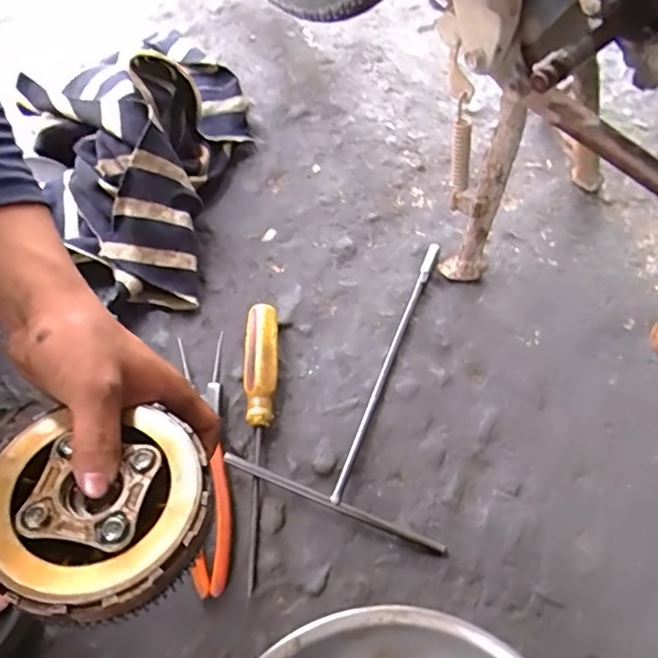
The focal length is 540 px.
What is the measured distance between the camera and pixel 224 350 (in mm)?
527

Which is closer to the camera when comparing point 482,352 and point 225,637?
point 225,637

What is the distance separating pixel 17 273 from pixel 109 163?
24.3 cm

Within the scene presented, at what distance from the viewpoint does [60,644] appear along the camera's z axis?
41.4 cm

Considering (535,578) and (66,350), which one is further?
(535,578)

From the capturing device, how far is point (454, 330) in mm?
539

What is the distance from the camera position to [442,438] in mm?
481

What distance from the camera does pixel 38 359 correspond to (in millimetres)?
301

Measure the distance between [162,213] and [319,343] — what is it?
0.195 metres

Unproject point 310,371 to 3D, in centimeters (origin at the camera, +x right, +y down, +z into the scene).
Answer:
(-1.7, 4.1, 51.9)

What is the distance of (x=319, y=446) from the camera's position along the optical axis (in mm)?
478

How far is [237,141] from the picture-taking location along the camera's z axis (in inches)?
24.73

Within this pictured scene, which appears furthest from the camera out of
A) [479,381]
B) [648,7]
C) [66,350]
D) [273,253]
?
[273,253]

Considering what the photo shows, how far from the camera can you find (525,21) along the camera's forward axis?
39.2 cm

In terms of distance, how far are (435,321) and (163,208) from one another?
0.288 metres

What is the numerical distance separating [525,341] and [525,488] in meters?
0.147

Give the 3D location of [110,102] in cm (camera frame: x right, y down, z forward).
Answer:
(-20.4, -21.3, 53.1)

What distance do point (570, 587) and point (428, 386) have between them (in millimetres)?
203

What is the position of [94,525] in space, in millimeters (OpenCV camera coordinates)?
(-118, 100, 282)

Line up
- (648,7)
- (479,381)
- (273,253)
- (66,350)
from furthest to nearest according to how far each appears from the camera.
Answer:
(273,253), (479,381), (648,7), (66,350)

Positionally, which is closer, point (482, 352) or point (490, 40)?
point (490, 40)

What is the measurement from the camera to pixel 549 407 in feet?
1.617

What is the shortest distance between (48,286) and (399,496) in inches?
12.30
